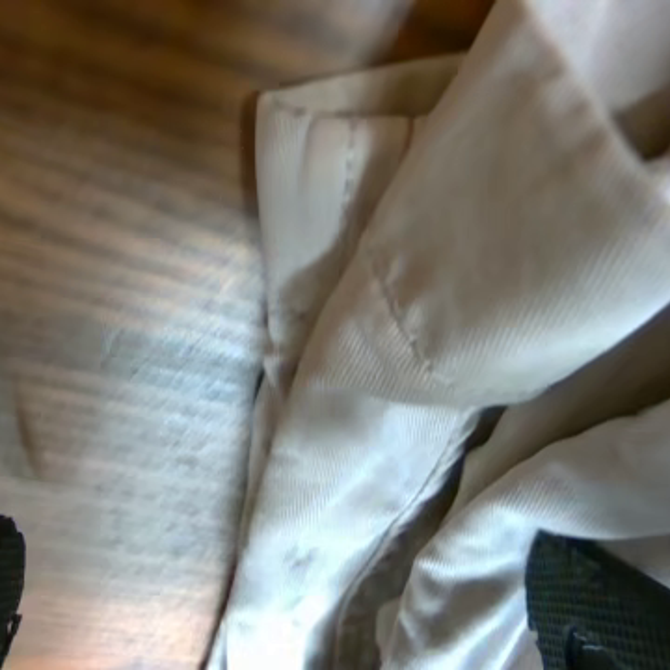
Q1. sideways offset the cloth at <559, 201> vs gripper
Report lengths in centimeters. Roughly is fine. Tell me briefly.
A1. 3cm to the right, roughly.

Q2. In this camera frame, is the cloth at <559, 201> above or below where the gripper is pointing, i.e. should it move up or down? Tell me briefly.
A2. In the picture, up.

